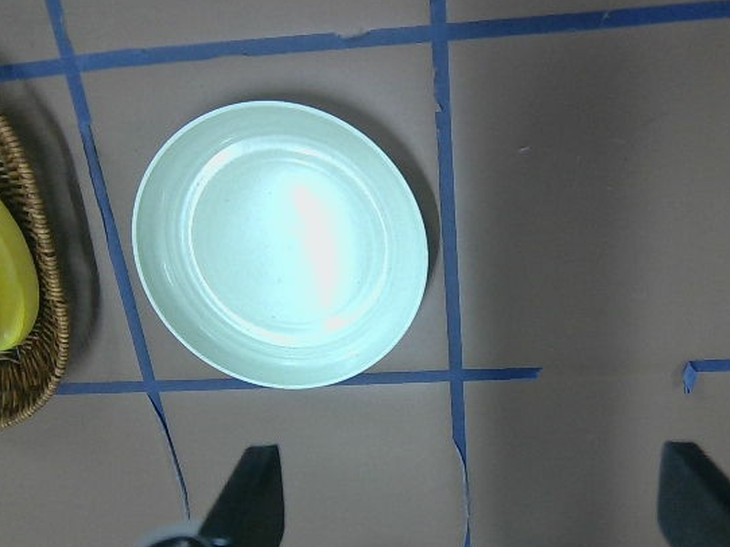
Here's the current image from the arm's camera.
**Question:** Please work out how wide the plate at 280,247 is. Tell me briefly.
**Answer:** It's about 0.195 metres across.

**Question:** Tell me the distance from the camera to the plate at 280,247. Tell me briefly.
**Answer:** The plate at 280,247 sits about 0.432 metres away.

